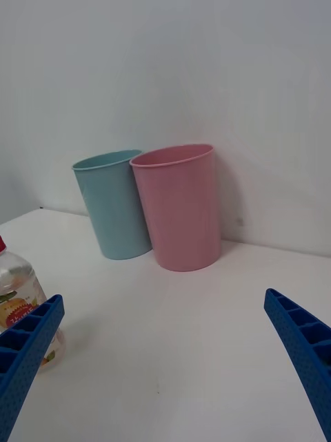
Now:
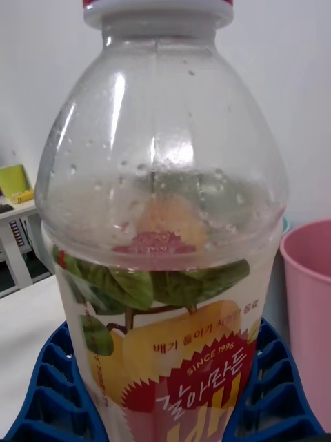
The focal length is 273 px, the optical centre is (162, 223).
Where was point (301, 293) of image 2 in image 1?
[138, 182]
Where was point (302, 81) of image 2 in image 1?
[141, 64]
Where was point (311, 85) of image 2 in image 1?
[146, 67]
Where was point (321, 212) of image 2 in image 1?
[163, 147]
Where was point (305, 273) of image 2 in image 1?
[135, 167]
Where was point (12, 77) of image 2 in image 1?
out of view
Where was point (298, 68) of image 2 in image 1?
[138, 56]
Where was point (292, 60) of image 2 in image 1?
[134, 50]
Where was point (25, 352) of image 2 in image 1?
out of view
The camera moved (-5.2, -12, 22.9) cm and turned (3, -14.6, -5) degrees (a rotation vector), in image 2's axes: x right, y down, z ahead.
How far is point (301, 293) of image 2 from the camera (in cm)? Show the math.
Same point in image 1: (138, 182)
Lens distortion: small
Corrected for the turn = (138, 182) rotated by (-3, 14.6, 5) degrees = (211, 197)
Disparity in y = 197 - 293 = -96 px
Pixels from centre = 197 - 223 = -26 px
Depth = (focal length * move down - pixels from centre * move ahead) / disparity = (273 * (-12) - (-26) * 22.9) / (-96) = (-3276 - (-595.4)) / (-96) = -2680.6 / (-96) = 27.9 cm
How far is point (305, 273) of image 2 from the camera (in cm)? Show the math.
Same point in image 1: (135, 167)
Lens distortion: small
Corrected for the turn = (135, 167) rotated by (-3, 14.6, 5) degrees = (209, 182)
Disparity in x = 209 - 305 = -96 px
Pixels from centre = 209 - 162 = 47 px
Depth = (focal length * move right - pixels from centre * move ahead) / disparity = (273 * (-5.2) - 47 * 22.9) / (-96) = (-1419.6 - 1076.3) / (-96) = -2495.9 / (-96) = 26.0 cm
